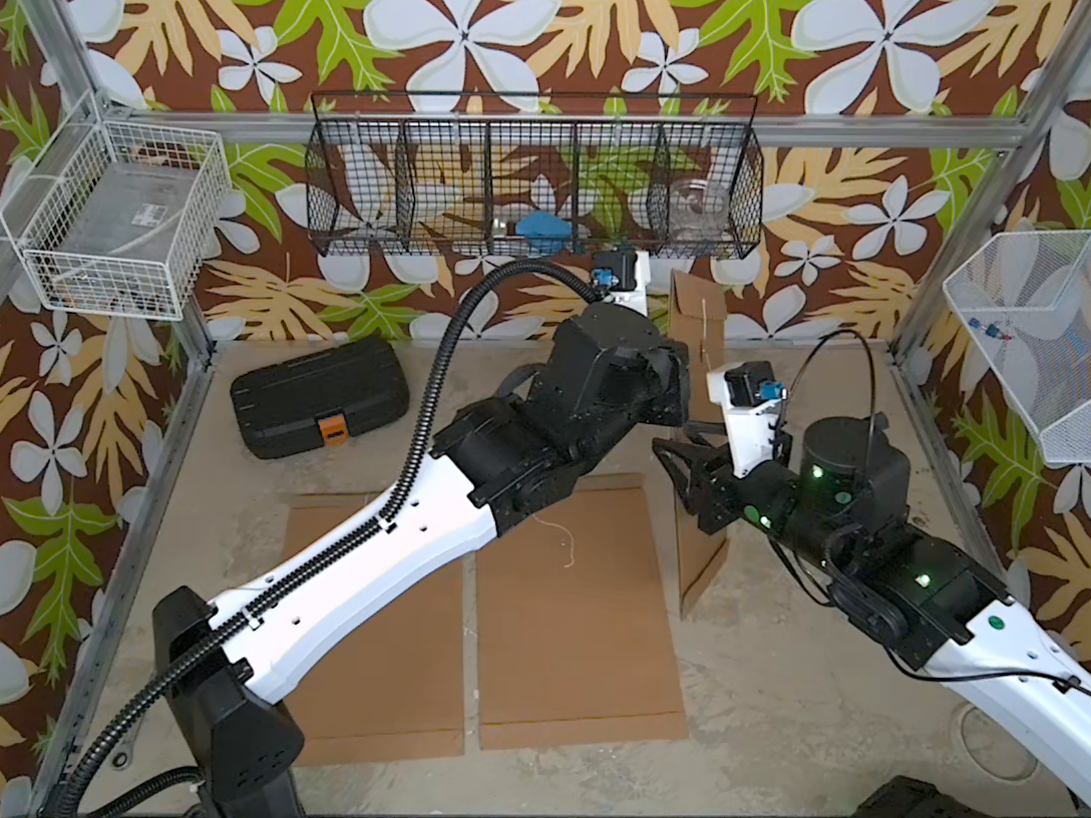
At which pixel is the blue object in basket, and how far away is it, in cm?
(546, 234), 95.3 cm
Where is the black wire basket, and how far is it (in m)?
(506, 177), 0.989 m
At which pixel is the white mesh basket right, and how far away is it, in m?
(1086, 328), 0.868 m
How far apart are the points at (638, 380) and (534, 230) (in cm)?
51.4
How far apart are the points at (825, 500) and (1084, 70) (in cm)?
75.0
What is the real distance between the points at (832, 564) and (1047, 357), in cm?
60.6
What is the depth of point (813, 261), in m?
1.14
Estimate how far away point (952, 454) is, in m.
1.15
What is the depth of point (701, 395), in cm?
61.7
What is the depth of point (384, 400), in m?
1.09
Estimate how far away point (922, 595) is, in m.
0.50
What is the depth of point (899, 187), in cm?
103.8
